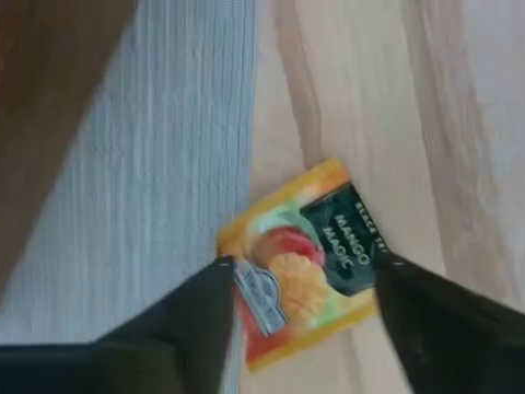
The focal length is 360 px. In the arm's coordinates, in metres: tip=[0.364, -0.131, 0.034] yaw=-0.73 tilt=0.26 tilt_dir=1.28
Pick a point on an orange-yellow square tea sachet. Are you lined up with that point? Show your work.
Orange-yellow square tea sachet: at (302, 263)
Spot straight below the gripper: (304, 243)
Gap right in the picture ≈ 0.000 m
Gap up in the picture ≈ -0.007 m
Picture right, in the arm's axes = (cos(yaw), sin(yaw)) = (cos(-0.73), sin(-0.73)) = (0.745, -0.667)
Picture up, in the arm's axes = (-sin(yaw), cos(yaw)) = (0.667, 0.745)
Move = gap right * picture right + gap up * picture up = 0.000 * (0.745, -0.667) + (-0.007) * (0.667, 0.745) = (-0.005, -0.005) m
Target = tip + move = (0.364, -0.131) + (-0.005, -0.005) = (0.359, -0.136) m
Length of the move = sqrt((-0.005)^2 + (-0.005)^2) = 0.007 m
Lined up (within 0.02 m)? 0.007 < 0.02, so yes
